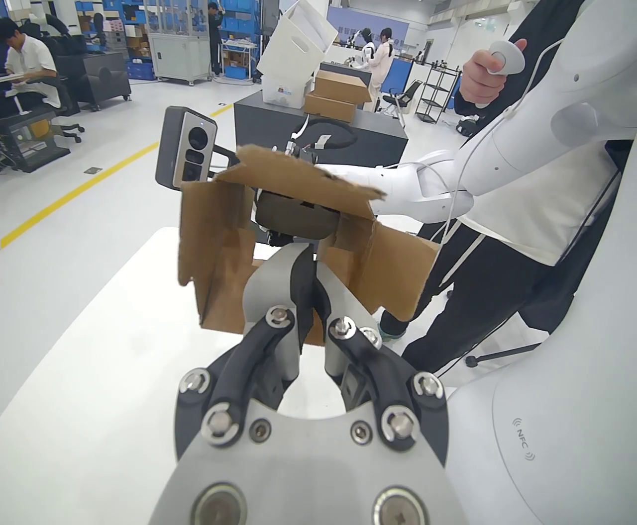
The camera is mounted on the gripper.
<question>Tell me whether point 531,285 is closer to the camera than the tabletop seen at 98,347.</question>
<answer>no</answer>
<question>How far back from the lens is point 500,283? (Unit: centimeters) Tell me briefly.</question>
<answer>The estimated depth of point 500,283 from the camera is 58cm.</answer>
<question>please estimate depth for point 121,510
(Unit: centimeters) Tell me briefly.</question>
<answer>From where the picture was taken, point 121,510 is about 29cm away.</answer>
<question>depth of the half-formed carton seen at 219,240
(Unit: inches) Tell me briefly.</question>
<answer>The range from the camera to the half-formed carton seen at 219,240 is 5in.</answer>
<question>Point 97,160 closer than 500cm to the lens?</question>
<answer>yes</answer>
